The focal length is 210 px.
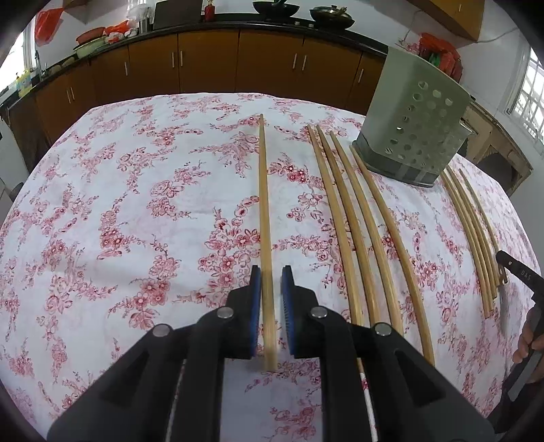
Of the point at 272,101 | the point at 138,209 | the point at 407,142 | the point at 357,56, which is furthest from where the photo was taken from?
the point at 357,56

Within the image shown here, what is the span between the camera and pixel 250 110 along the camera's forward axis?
0.26m

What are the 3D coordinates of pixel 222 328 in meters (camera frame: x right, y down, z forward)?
(-0.018, 0.040, 0.070)

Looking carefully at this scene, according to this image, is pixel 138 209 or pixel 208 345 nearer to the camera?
pixel 208 345

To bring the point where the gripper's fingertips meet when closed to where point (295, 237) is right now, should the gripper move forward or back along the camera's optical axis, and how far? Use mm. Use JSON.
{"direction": "forward", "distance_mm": 22}

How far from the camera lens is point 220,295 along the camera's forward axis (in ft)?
0.39

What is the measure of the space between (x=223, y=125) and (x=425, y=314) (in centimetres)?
28.9

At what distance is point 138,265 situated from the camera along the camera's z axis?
12.1 cm

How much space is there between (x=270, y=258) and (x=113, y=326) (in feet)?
0.39

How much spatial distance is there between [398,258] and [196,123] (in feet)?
0.88

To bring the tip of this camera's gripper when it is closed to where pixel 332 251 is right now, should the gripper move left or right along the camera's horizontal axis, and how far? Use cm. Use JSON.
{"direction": "right", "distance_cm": 4.6}

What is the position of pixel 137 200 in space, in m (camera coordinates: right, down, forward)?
(-0.114, -0.018, 0.151)

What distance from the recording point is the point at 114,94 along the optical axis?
1001 mm

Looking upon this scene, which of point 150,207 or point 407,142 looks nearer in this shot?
point 150,207

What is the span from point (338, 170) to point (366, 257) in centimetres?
9.7

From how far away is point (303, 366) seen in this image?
0.10m

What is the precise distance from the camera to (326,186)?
186 millimetres

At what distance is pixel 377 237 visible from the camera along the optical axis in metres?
0.16

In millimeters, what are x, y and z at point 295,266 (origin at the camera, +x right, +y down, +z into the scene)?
(17, 30, 139)

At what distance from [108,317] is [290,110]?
1.060ft

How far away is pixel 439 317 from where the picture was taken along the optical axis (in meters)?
0.12

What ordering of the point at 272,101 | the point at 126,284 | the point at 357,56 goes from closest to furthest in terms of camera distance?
1. the point at 126,284
2. the point at 272,101
3. the point at 357,56

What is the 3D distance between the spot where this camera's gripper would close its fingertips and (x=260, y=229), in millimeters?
37

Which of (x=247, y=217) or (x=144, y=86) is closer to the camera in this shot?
(x=247, y=217)

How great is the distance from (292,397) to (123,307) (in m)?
0.12

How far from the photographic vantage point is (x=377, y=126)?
19.1cm

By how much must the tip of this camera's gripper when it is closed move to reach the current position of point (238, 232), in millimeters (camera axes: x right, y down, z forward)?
(-23, -27, 18)
